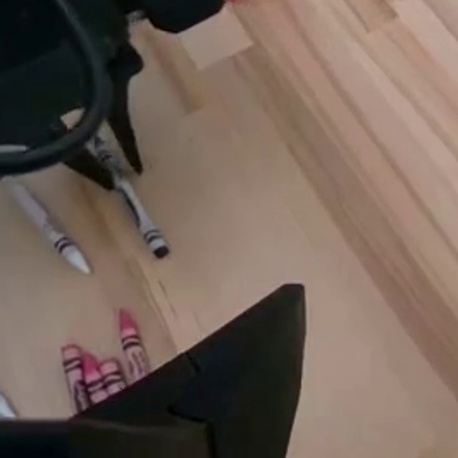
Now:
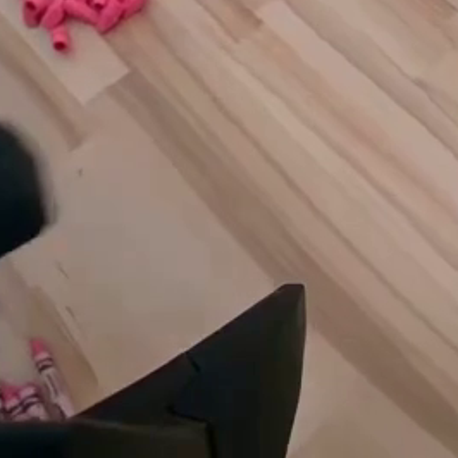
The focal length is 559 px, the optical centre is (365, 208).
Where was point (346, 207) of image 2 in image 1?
out of view
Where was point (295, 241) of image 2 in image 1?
[409, 254]
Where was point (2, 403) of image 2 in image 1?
[82, 375]
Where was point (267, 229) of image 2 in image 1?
[381, 236]
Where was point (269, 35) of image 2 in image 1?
[403, 30]
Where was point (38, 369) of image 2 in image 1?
[124, 345]
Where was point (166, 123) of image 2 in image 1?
[285, 104]
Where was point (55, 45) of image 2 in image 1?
hidden
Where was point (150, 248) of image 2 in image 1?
[255, 236]
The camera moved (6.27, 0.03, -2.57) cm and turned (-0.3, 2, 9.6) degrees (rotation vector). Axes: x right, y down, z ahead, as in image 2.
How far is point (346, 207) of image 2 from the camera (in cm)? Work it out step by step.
Match in image 1: out of view, so can't triangulate
Depth by eye ≈ 36.2 cm
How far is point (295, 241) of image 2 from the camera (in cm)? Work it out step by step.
Match in image 1: (409, 254)
Lens distortion: small
Corrected for the turn = (409, 254) rotated by (0.3, -2, -9.6) degrees = (396, 245)
Parallax in x = 396 − 295 = 101 px
Pixels from centre = 396 − 365 = 31 px
Depth = (focal length × move right − pixels from centre × move ahead) ÷ parallax = (559 × 6.27 − 31 × (-2.57)) ÷ 101 = (3504.93 − (-79.67)) ÷ 101 = 3584.6 ÷ 101 = 35.5 cm
